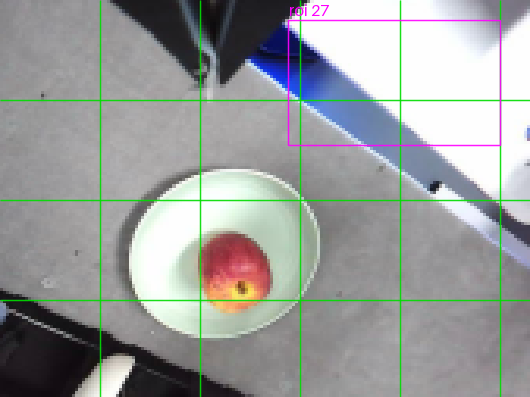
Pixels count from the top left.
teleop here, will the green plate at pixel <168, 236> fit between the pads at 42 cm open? yes
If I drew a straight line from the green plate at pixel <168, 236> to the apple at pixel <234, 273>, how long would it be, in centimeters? approx. 8.5 cm
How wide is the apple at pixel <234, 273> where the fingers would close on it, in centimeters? approx. 6.8 cm
